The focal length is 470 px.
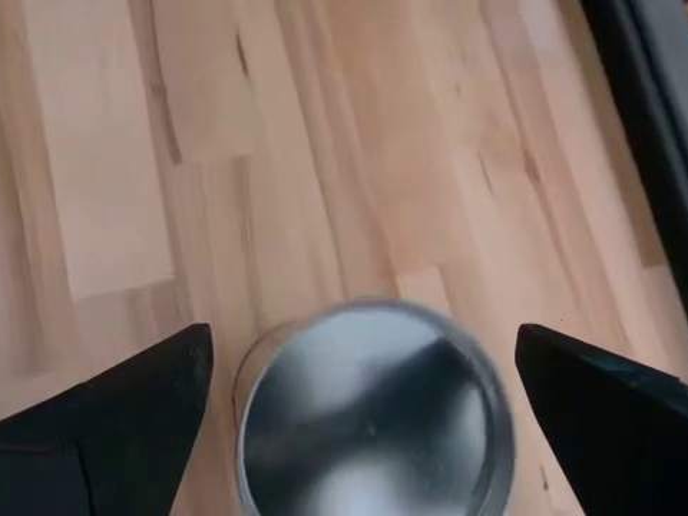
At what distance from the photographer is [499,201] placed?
0.245m

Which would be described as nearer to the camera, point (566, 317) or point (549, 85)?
point (566, 317)

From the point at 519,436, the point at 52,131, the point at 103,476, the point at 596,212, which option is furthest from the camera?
the point at 596,212

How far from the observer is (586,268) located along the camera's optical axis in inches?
9.87

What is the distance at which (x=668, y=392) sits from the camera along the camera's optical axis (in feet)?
0.234

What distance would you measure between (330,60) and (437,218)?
97 mm

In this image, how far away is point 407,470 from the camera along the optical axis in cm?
11.1

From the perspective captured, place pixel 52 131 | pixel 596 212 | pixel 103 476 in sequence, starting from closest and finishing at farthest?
1. pixel 103 476
2. pixel 52 131
3. pixel 596 212

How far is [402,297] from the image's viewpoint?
222 millimetres

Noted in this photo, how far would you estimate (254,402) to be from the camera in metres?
0.104

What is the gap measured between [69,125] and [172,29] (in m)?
0.067

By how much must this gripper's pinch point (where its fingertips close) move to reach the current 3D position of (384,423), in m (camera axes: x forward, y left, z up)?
(0.003, -0.003, -0.021)

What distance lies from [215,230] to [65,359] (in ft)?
0.264

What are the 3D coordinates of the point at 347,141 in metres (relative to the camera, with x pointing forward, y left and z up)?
(0.231, -0.002, 0.058)

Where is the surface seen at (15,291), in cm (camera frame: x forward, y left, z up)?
(18.3, 13.4, -1.4)

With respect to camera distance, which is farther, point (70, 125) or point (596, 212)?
point (596, 212)

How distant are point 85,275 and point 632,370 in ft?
0.633

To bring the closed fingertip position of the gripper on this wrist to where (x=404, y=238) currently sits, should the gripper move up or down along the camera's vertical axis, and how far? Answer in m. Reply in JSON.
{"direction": "up", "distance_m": 0.029}

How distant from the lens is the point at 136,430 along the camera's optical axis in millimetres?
70

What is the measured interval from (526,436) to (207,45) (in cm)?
24.4

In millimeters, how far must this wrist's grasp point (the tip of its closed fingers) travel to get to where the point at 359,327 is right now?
6

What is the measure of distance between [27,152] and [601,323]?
0.288 metres

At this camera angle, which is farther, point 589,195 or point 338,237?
point 589,195

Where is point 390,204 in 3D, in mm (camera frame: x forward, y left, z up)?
(230, -23, 26)

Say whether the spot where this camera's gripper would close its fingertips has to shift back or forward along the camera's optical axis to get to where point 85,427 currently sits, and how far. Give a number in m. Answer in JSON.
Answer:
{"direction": "back", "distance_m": 0.050}

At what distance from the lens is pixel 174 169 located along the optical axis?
20.8 centimetres

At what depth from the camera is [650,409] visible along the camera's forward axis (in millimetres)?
69
